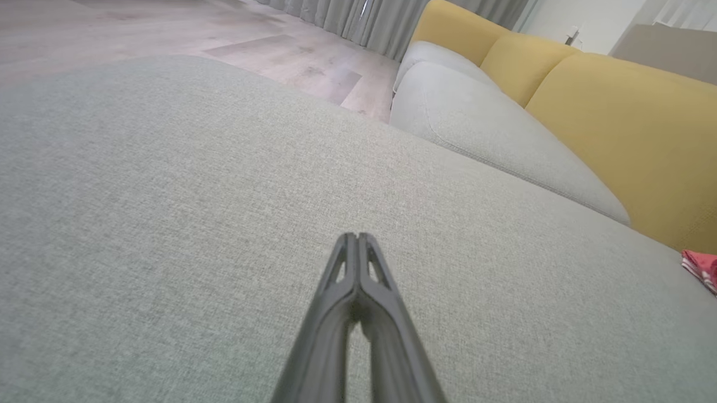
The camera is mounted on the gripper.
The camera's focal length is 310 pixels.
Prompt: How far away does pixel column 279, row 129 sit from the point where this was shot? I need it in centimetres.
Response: Maybe 30.4 cm.

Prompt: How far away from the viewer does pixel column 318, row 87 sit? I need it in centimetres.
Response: 172.3 cm from the camera.

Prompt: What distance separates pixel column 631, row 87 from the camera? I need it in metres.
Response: Maybe 0.947 m.

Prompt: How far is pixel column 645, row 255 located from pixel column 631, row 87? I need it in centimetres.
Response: ~84.3 cm

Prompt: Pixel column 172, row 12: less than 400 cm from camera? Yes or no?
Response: Yes.

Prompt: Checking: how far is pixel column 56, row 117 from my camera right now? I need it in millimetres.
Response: Maybe 218 mm.

